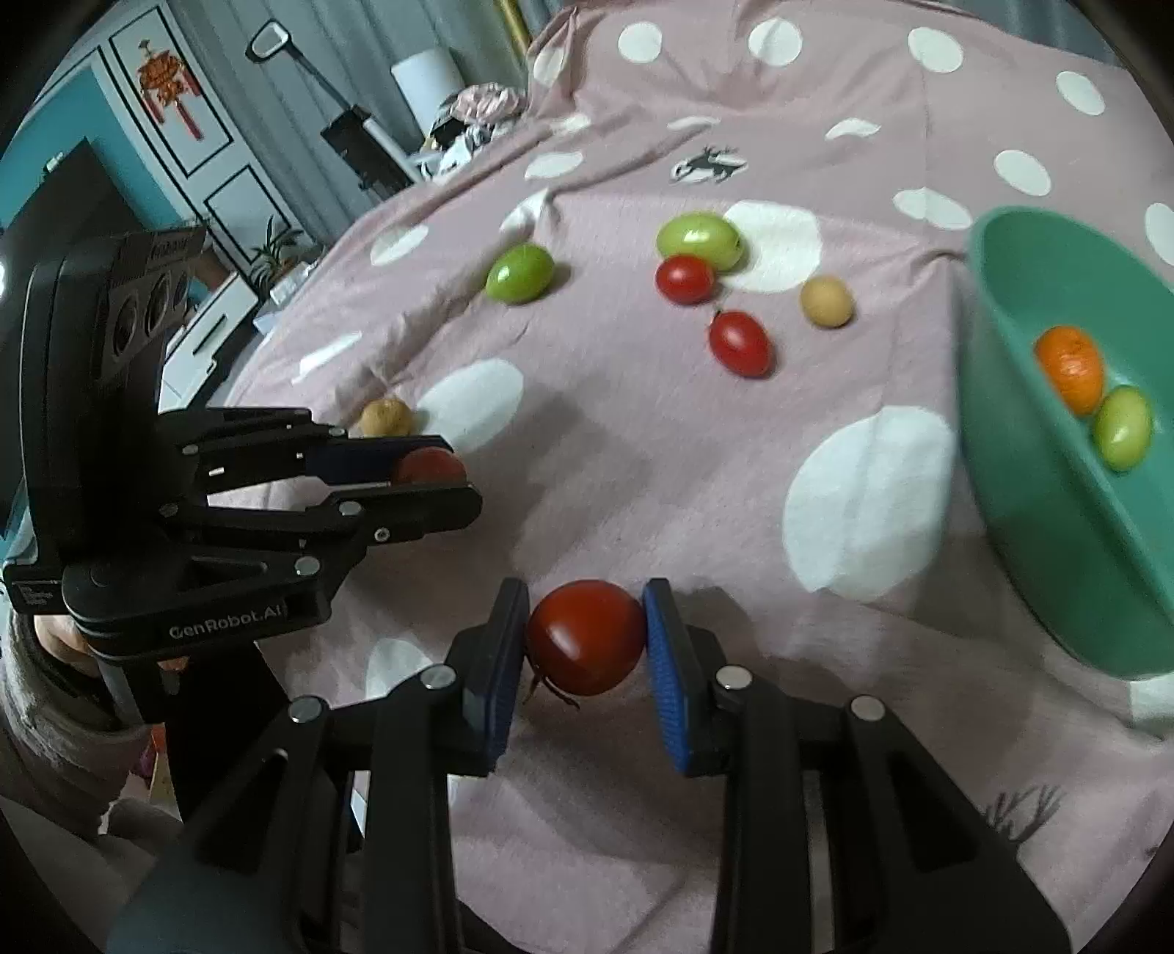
Would pushing the bright red tomato at pixel (588,630) to the left, as seen from the camera, move it toward the small yellow fruit at pixel (385,419)?
Answer:
yes
If the bright red tomato at pixel (588,630) is towed to the left on screen, is it being pulled toward the small yellow fruit at pixel (385,419)?
Answer:
yes
If a loop walks image rows from top to bottom, which of the small yellow fruit at pixel (385,419) or the bright red tomato at pixel (588,630) does it hit first?
Answer:
the small yellow fruit
